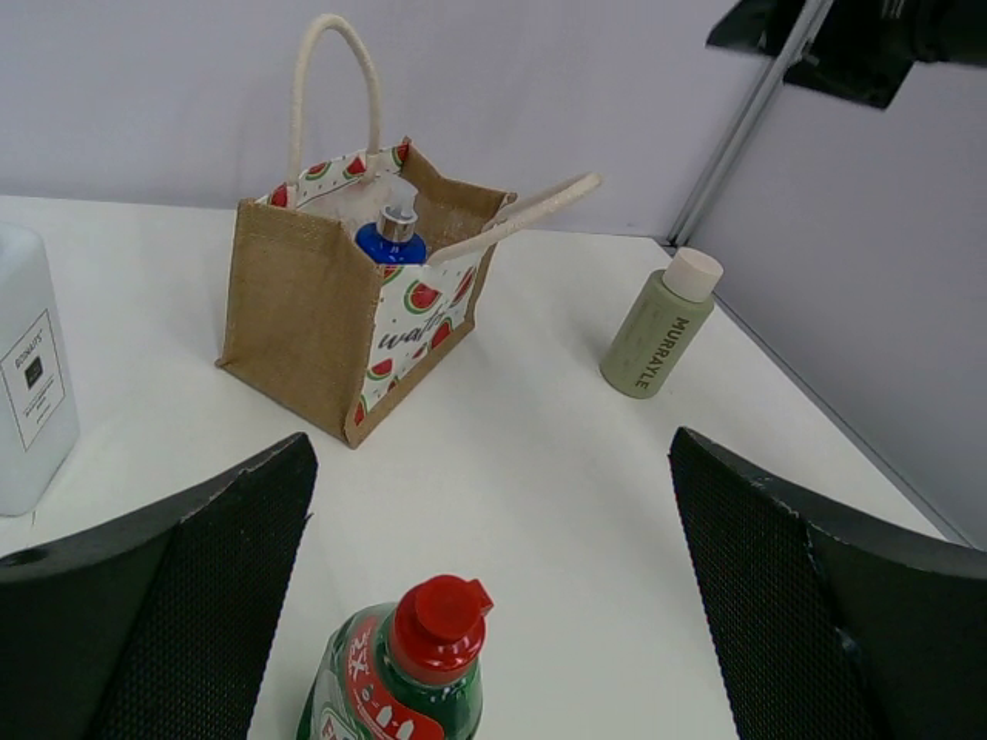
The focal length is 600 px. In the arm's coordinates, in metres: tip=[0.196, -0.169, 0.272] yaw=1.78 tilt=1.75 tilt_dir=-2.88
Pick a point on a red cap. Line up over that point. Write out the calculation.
Red cap: pixel (410, 663)
Where the gripper would land: (430, 585)
Offset right in the image ~ -0.002 m
Offset up in the image ~ -0.017 m
Image right, in the arm's axes = (cos(yaw), sin(yaw)) = (cos(1.78), sin(1.78)) = (-0.208, 0.978)
Image up, in the arm's axes = (-sin(yaw), cos(yaw)) = (-0.978, -0.208)
Move = offset right * image right + offset up * image up = -0.002 * (-0.208, 0.978) + (-0.017) * (-0.978, -0.208) = (0.017, 0.002) m
Target = tip + move = (0.196, -0.169) + (0.017, 0.002) = (0.213, -0.167) m
Distance to move = sqrt(0.017**2 + 0.002**2) = 0.017 m
Lined up to begin with (within 0.02 m)? 0.017 < 0.02, so yes
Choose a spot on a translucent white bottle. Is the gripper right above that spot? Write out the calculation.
Translucent white bottle: pixel (23, 370)
Where the gripper would land: (430, 585)
Offset right in the image ~ -0.210 m
Offset up in the image ~ 0.142 m
Image right, in the arm's axes = (cos(yaw), sin(yaw)) = (cos(1.78), sin(1.78)) = (-0.208, 0.978)
Image up, in the arm's axes = (-sin(yaw), cos(yaw)) = (-0.978, -0.208)
Move = offset right * image right + offset up * image up = -0.210 * (-0.208, 0.978) + 0.142 * (-0.978, -0.208) = (-0.095, -0.235) m
Target = tip + move = (0.196, -0.169) + (-0.095, -0.235) = (0.101, -0.404) m
Distance to move = sqrt((-0.095)**2 + (-0.235)**2) = 0.253 m
Lined up (within 0.02 m)? 0.253 >= 0.02, so no
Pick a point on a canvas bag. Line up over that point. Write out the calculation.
Canvas bag: pixel (303, 316)
Where the gripper would land: (430, 585)
Offset right in the image ~ -0.093 m
Offset up in the image ~ 0.265 m
Image right, in the arm's axes = (cos(yaw), sin(yaw)) = (cos(1.78), sin(1.78)) = (-0.208, 0.978)
Image up, in the arm's axes = (-sin(yaw), cos(yaw)) = (-0.978, -0.208)
Move = offset right * image right + offset up * image up = -0.093 * (-0.208, 0.978) + 0.265 * (-0.978, -0.208) = (-0.240, -0.146) m
Target = tip + move = (0.196, -0.169) + (-0.240, -0.146) = (-0.044, -0.315) m
Distance to move = sqrt((-0.240)**2 + (-0.146)**2) = 0.281 m
Lined up to begin with (within 0.02 m)? 0.281 >= 0.02, so no
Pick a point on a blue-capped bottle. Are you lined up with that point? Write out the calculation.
Blue-capped bottle: pixel (390, 242)
Where the gripper would land: (430, 585)
Offset right in the image ~ -0.043 m
Offset up in the image ~ 0.307 m
Image right, in the arm's axes = (cos(yaw), sin(yaw)) = (cos(1.78), sin(1.78)) = (-0.208, 0.978)
Image up, in the arm's axes = (-sin(yaw), cos(yaw)) = (-0.978, -0.208)
Move = offset right * image right + offset up * image up = -0.043 * (-0.208, 0.978) + 0.307 * (-0.978, -0.208) = (-0.291, -0.106) m
Target = tip + move = (0.196, -0.169) + (-0.291, -0.106) = (-0.095, -0.275) m
Distance to move = sqrt((-0.291)**2 + (-0.106)**2) = 0.310 m
Lined up (within 0.02 m)? 0.310 >= 0.02, so no
